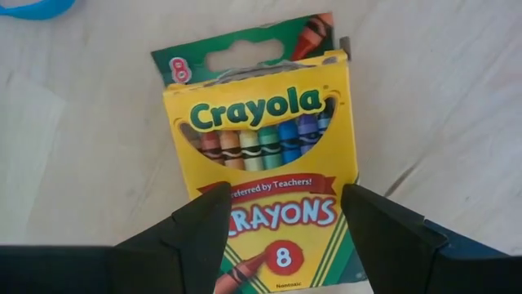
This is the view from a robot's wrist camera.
Check the distance from my fingertips to the yellow-and-green crayon box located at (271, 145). Give it in m.
0.024
